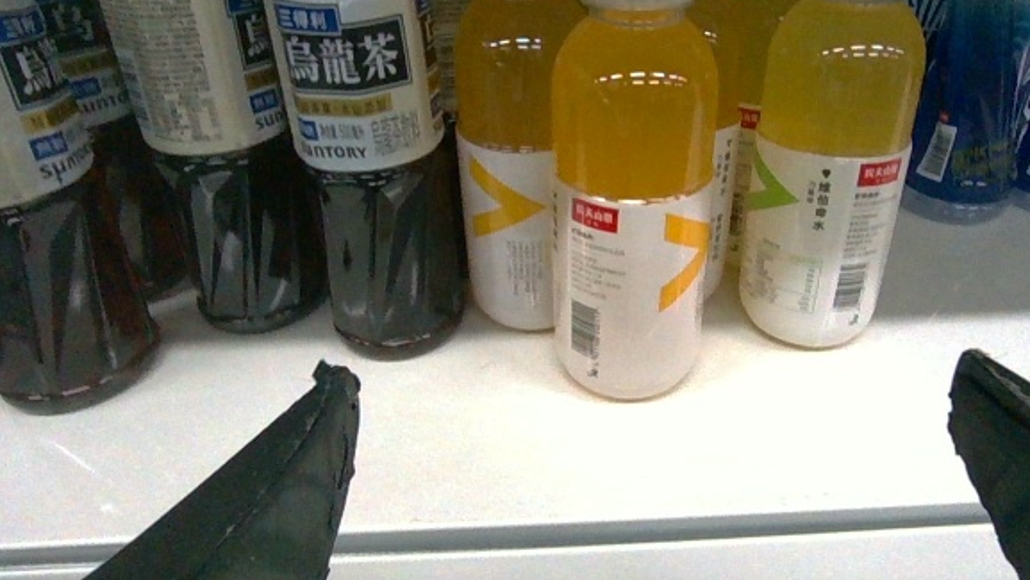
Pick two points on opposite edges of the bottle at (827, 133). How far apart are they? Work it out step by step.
Real size ≈ 6.2 cm
Edges: (761, 122), (909, 148)
Size in the image = √((909 - 761)² + (148 - 122)²) = 150 px
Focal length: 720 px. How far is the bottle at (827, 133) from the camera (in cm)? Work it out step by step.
Depth = focal length × real size / size in the image = 720 × 6.2 / 150 = 29.8 cm
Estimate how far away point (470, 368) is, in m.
0.327
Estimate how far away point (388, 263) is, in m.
0.310
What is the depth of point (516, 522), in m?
0.257
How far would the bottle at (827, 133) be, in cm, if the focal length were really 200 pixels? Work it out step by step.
Depth = focal length × real size / size in the image = 200 × 6.2 / 150 = 8.3 cm
